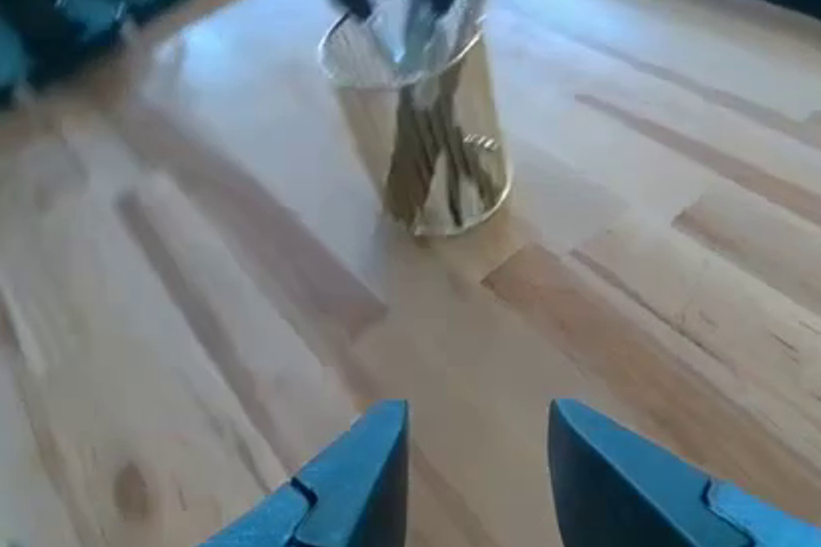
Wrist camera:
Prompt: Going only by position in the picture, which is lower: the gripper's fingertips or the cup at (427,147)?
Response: The gripper's fingertips are lower in the picture.

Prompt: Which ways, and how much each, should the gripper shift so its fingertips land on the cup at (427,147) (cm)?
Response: The gripper-frame move from the fingertips to the cup at (427,147) is 1.2 cm left, 2.1 cm up and 23.0 cm forward.

